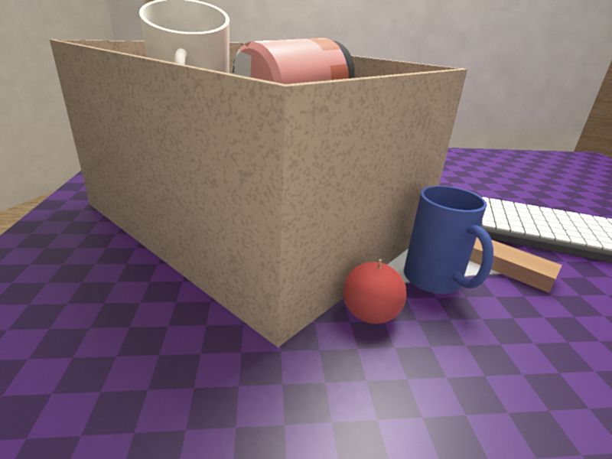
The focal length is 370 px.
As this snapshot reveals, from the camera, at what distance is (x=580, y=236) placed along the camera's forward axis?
0.520 m

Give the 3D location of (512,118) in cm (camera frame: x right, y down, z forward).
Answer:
(57.3, -30.9, 103.3)

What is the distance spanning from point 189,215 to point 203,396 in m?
0.165

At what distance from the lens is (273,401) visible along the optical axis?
0.287m

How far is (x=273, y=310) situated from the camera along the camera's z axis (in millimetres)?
317

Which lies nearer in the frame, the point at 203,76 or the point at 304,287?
the point at 203,76

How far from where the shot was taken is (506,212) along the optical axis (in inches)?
22.78

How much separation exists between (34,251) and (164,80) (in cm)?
28.6

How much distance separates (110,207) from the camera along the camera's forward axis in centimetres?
50.1

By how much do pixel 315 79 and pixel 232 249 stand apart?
0.217 metres

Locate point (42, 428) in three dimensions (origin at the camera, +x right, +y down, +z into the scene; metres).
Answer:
(-0.183, 0.138, 0.257)

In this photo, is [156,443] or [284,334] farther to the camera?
[284,334]

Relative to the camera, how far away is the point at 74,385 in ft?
0.948

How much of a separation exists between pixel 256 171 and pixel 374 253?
0.198 meters

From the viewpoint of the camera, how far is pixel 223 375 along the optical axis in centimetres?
30.4

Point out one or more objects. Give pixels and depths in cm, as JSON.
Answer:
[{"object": "mug", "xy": [447, 240], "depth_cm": 38.3}, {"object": "keyboard", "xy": [549, 229], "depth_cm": 53.3}, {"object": "block", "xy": [519, 265], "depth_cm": 44.0}]

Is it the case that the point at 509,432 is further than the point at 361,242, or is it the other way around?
the point at 361,242

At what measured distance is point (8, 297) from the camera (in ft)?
1.216
